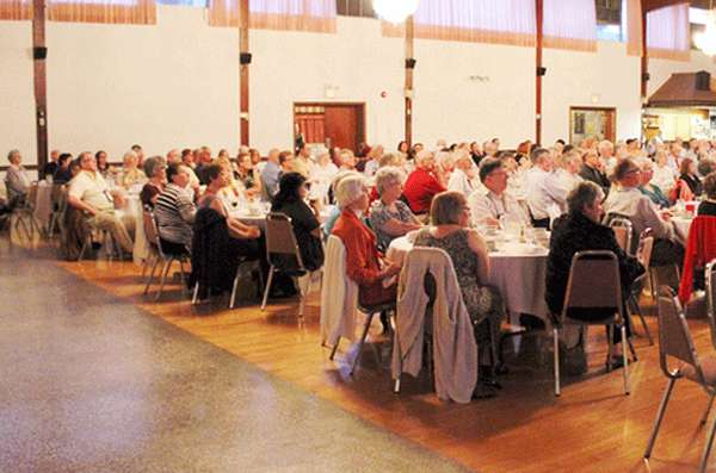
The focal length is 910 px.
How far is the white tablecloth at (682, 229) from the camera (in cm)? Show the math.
Edges: (680, 217), (680, 242)
Actual size ≈ 20.1 cm
Size in the image = 242 − 217 = 25 px
Distance from the camera = focal length × actual size / size in the image = 910 × 20.1 / 25 = 731.6 cm
